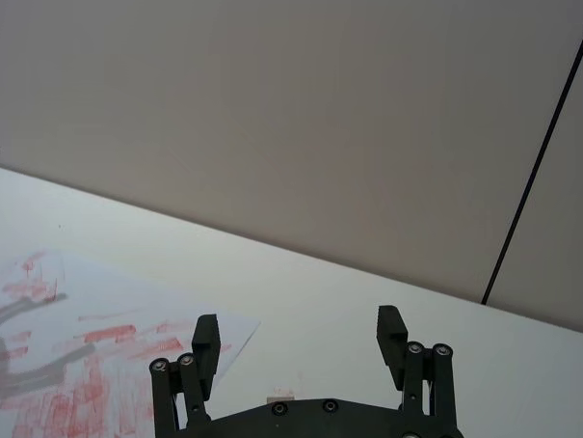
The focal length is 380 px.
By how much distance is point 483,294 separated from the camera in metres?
0.424

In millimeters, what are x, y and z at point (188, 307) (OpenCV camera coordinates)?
(-103, 88, 376)

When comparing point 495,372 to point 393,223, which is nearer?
point 495,372

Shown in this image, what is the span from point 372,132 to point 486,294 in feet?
0.730

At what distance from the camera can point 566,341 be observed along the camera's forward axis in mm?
371

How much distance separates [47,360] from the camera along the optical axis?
0.310 m

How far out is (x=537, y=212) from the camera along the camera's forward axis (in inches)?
14.76

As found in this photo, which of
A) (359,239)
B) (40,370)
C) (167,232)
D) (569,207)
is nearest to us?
(40,370)

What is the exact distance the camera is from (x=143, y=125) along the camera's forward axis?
0.501 meters

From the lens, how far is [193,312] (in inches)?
14.61

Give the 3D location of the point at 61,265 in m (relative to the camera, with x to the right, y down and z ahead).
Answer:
(-0.259, 0.053, 0.421)

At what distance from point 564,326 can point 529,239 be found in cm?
11.0

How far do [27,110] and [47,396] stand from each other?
46.4 cm

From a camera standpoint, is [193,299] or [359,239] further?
[359,239]

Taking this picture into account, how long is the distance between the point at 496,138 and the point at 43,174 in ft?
2.122

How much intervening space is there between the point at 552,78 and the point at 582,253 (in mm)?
174

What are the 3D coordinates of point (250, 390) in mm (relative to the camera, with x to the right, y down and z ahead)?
(-33, 136, 299)

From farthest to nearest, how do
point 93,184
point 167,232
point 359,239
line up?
1. point 93,184
2. point 167,232
3. point 359,239

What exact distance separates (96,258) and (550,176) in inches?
19.25

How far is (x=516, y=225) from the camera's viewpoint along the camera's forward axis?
15.26 inches

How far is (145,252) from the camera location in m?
0.454

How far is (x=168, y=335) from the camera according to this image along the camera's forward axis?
34.3cm

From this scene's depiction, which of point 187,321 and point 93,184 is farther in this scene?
point 93,184
